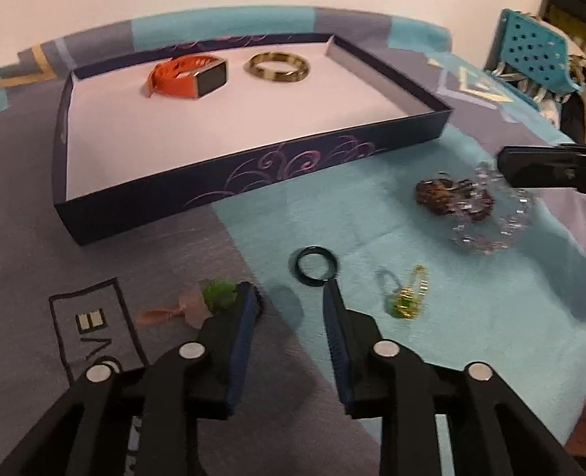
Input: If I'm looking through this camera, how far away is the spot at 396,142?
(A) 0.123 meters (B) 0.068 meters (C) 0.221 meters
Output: (C)
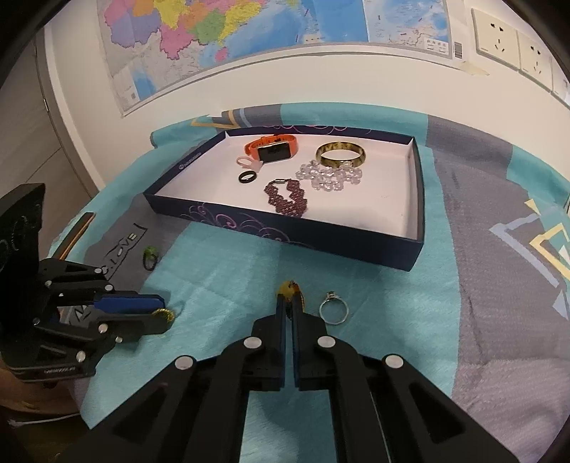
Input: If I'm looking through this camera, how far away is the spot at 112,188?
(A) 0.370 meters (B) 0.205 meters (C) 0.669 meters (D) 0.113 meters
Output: (A)
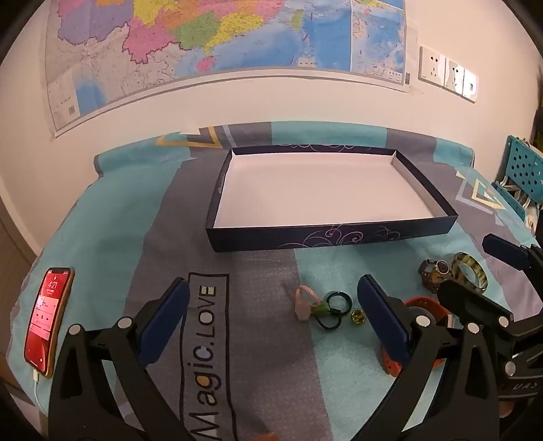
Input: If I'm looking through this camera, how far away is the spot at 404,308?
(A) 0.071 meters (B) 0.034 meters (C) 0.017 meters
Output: (A)
